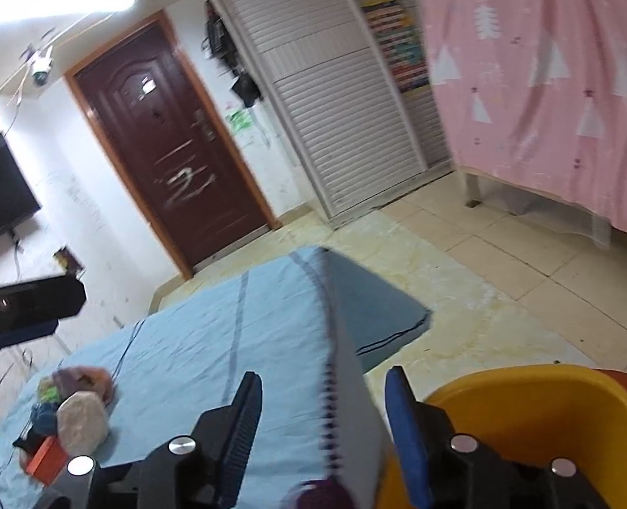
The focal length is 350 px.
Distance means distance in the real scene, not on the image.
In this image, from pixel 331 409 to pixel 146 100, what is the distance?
2.706 metres

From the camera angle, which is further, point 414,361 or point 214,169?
point 214,169

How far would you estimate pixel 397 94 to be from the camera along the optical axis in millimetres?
2035

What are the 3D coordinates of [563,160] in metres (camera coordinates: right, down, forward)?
(0.906, -0.375, 1.000)

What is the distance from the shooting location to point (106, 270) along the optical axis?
6.803ft

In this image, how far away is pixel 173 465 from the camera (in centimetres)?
6.4

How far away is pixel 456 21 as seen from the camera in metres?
1.198

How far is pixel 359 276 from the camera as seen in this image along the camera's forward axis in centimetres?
39.2

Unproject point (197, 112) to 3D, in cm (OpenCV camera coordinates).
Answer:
(-86.0, -108.2, 235.8)

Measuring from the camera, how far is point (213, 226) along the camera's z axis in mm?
2688

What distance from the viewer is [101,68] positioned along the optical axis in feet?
6.538

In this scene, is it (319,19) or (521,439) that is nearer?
(521,439)

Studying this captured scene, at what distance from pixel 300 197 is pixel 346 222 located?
639 millimetres

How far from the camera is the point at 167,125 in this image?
7.656 ft

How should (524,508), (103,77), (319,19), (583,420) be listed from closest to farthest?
(524,508) → (583,420) → (319,19) → (103,77)

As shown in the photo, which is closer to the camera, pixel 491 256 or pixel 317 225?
pixel 491 256

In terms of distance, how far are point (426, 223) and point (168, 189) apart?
188.2 cm

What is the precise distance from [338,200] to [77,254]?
1.695 m

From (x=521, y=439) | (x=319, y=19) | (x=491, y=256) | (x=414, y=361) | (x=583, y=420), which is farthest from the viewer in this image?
(x=319, y=19)

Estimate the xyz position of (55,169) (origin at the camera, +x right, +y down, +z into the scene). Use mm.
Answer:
(-1780, -645, 1872)

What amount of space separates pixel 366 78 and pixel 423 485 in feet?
7.390

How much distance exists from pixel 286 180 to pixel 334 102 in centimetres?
86.0

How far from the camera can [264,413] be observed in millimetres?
191
